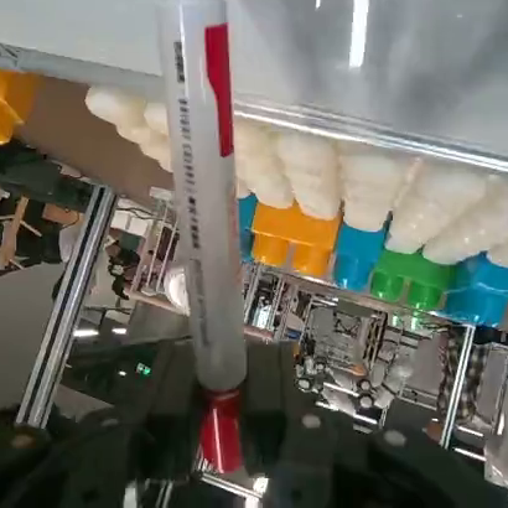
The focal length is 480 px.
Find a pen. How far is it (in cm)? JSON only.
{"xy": [195, 161], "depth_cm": 9.9}
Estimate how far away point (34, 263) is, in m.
1.85
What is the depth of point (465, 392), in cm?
249.7
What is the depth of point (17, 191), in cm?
105.3
